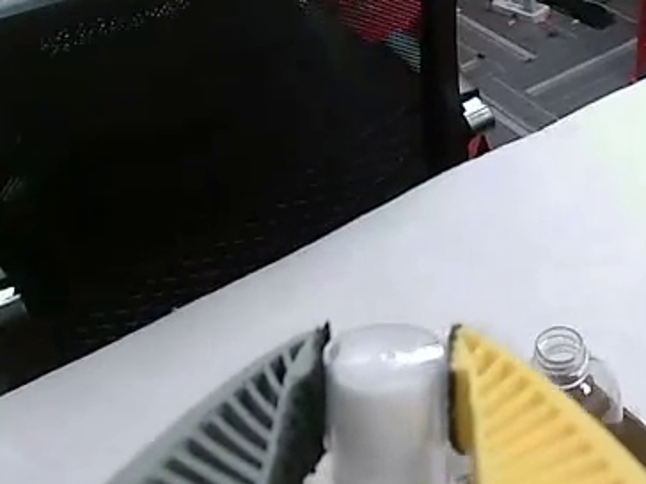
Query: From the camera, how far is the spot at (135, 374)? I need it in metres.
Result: 0.505
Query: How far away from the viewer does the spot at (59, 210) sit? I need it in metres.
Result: 0.714
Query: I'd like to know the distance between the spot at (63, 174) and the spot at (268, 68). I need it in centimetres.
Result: 19.0
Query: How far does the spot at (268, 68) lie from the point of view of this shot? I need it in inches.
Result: 26.8
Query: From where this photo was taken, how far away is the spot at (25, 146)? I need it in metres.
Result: 0.656
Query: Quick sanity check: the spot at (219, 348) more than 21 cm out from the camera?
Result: Yes
